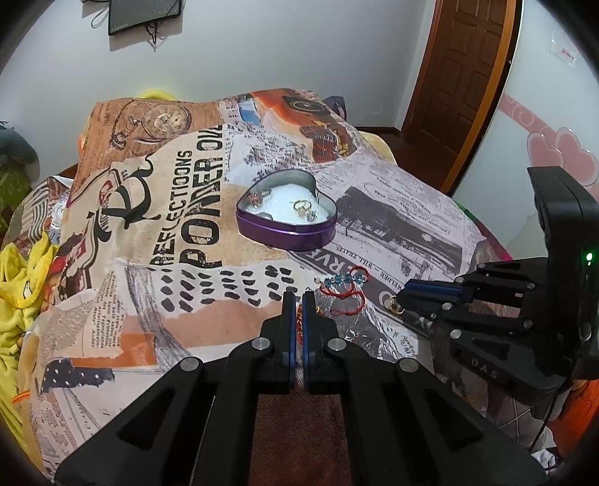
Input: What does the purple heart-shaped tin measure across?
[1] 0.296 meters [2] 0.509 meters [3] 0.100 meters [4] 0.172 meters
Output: [3] 0.100 meters
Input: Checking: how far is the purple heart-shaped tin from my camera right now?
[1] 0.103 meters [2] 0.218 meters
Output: [2] 0.218 meters
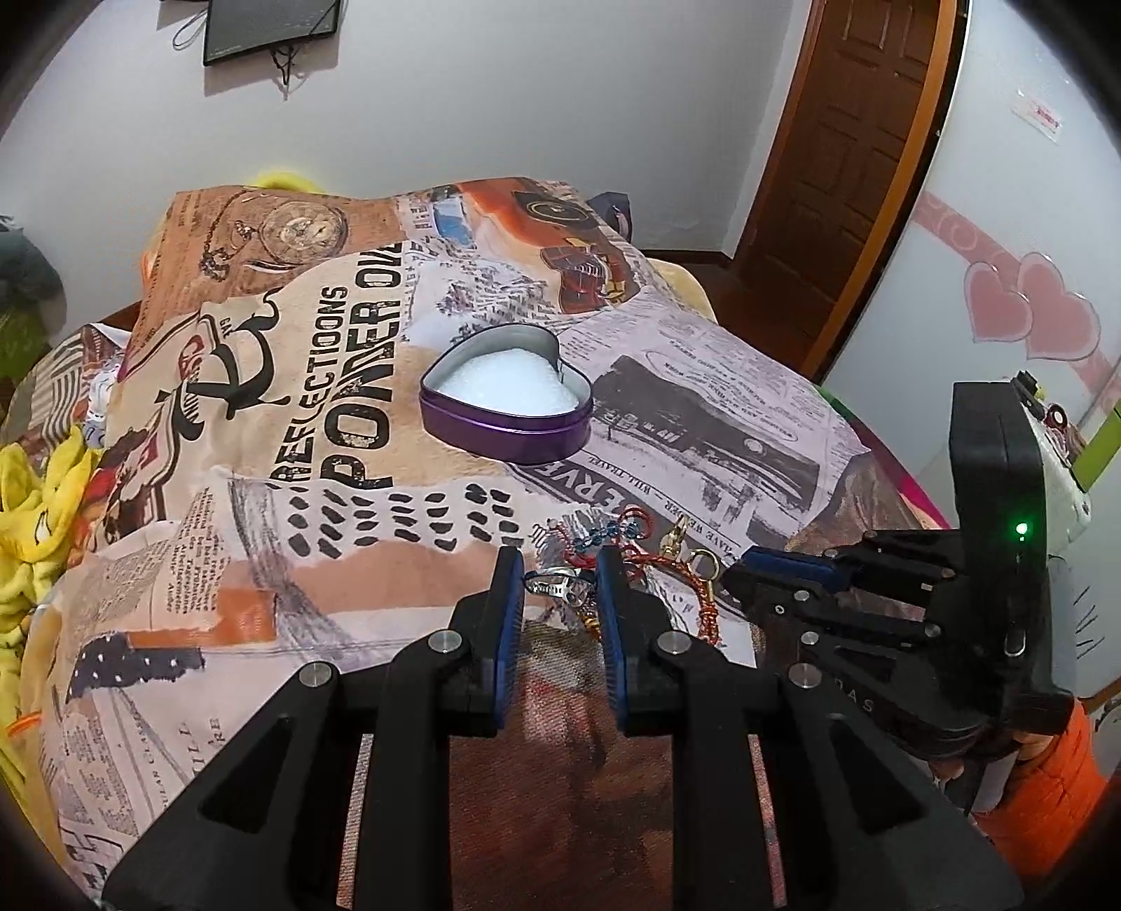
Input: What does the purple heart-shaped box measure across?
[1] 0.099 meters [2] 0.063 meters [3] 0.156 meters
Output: [1] 0.099 meters
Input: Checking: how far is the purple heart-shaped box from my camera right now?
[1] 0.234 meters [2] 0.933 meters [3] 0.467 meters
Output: [1] 0.234 meters
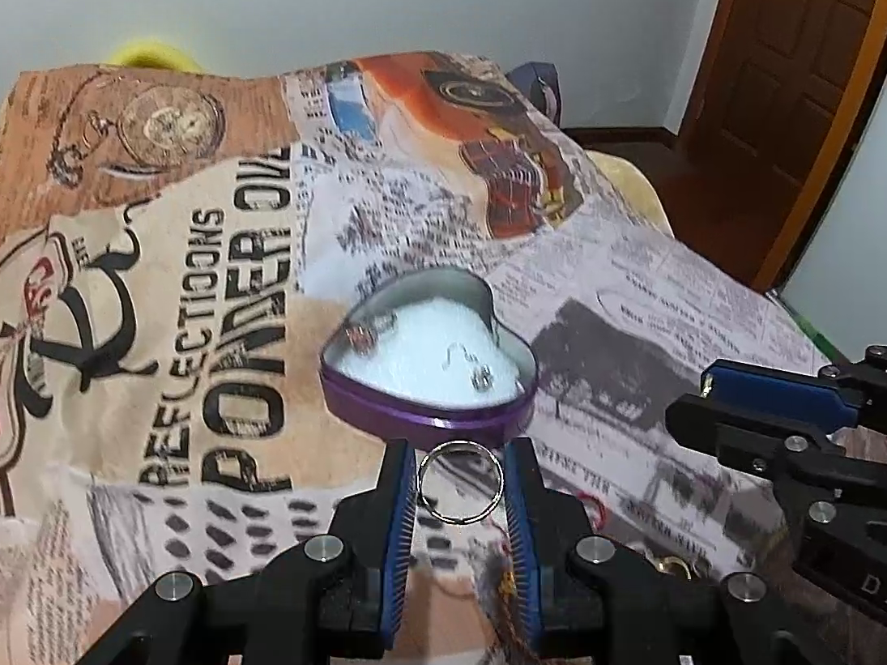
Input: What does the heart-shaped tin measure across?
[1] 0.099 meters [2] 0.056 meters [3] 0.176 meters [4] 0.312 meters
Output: [1] 0.099 meters
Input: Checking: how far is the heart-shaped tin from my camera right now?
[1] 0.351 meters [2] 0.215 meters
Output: [2] 0.215 meters
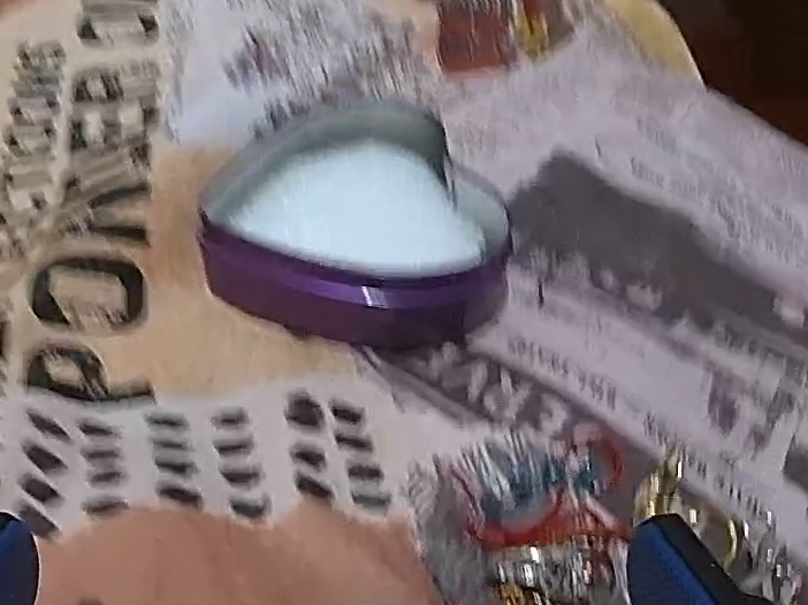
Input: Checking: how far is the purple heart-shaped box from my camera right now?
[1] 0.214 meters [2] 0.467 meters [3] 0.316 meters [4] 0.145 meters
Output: [1] 0.214 meters
